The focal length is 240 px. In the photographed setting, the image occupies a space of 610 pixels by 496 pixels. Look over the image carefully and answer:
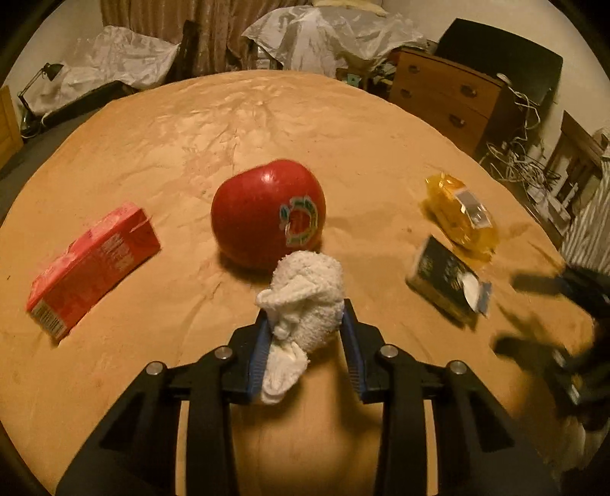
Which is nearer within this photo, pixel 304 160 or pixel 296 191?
pixel 296 191

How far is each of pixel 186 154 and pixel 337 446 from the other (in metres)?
0.344

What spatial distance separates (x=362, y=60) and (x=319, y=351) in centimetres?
185.5

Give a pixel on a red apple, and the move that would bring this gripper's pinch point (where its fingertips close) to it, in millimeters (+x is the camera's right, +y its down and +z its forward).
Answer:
(266,213), offset (-22, -56, -7)

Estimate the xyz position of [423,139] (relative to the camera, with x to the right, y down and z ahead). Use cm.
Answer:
(24.3, -23.6, 40.7)

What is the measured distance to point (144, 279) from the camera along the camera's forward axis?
0.140 m

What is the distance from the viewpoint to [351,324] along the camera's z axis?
3.61 inches

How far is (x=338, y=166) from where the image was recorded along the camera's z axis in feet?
0.900

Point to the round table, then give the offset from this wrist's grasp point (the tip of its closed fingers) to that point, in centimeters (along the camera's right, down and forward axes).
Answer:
(266,122), offset (-7.2, -26.1, 22.8)

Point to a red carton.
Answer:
(91, 267)

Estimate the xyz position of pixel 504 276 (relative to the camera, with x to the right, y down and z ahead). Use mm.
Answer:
(213, 26, 186)

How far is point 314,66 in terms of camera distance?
1248 millimetres

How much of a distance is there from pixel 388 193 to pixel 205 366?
0.790 ft

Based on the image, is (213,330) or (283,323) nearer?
(283,323)

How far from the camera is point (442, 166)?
1.101 ft

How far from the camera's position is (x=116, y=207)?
0.187 meters

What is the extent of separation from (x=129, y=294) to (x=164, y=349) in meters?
0.053

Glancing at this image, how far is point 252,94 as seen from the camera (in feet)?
1.664

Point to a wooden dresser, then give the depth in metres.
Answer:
(450, 95), 0.834 metres

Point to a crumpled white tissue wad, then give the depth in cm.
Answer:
[305,298], 9.5 cm

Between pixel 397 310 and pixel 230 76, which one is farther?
pixel 230 76

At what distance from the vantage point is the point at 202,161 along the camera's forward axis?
0.254 meters
